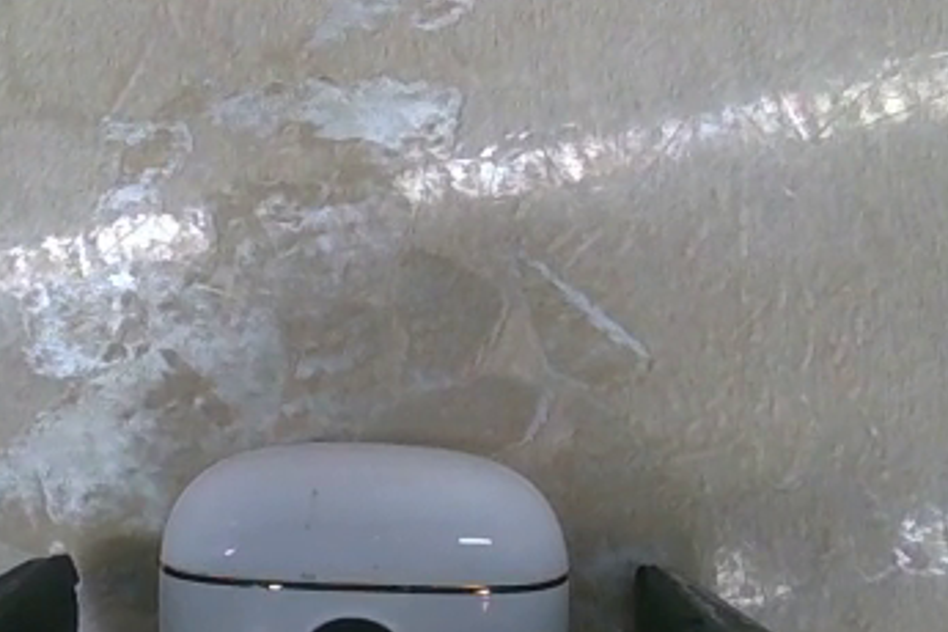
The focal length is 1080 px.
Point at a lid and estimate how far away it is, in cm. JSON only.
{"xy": [322, 515], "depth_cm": 13.1}
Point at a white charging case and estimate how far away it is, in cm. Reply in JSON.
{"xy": [366, 597], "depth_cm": 13.1}
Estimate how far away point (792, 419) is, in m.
0.148
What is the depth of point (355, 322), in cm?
15.0
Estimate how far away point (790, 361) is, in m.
0.147
